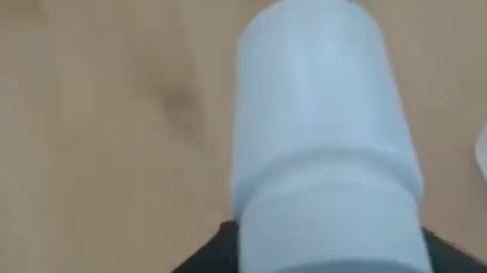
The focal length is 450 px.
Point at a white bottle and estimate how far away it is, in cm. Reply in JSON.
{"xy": [323, 220], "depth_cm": 7.4}
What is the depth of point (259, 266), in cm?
7.6
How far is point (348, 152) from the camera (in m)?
0.081
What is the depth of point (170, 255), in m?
0.276
